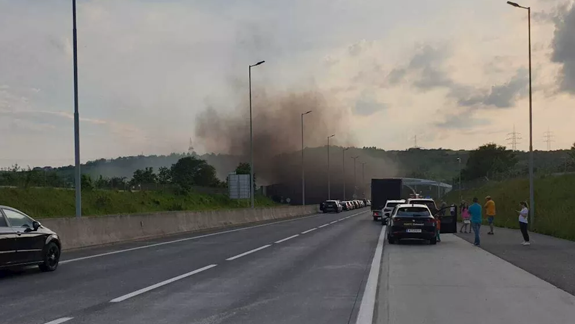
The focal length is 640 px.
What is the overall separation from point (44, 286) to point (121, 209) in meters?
34.6

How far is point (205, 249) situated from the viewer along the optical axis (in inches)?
745

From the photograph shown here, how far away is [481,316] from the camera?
316 inches

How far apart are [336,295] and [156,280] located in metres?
3.54

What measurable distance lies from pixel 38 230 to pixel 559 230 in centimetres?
2062

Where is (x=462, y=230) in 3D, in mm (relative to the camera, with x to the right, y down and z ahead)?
(8526, 3339, 31679)

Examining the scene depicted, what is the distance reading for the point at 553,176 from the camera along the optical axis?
47.4 meters

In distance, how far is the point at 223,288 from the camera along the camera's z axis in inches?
413

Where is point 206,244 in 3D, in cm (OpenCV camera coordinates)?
(-270, 274, 2127)

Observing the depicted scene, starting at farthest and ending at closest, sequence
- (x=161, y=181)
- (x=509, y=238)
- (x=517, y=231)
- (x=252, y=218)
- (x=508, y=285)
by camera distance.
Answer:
(x=161, y=181) > (x=252, y=218) > (x=517, y=231) > (x=509, y=238) > (x=508, y=285)

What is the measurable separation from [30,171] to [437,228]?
90.4 ft

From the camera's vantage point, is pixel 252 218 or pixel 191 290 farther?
pixel 252 218

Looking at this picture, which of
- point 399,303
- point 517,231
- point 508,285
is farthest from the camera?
point 517,231

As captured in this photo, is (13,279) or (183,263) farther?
(183,263)

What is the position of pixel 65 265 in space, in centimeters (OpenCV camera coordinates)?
(-503, 234, 1430)

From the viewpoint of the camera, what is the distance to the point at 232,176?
52.7 m

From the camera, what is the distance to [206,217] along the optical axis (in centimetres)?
3332

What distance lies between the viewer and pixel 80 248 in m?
19.1

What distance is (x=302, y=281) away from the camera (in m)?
11.4

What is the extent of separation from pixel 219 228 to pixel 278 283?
75.1 feet

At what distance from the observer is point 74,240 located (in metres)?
18.9

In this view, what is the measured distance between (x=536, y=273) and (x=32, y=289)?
941 centimetres
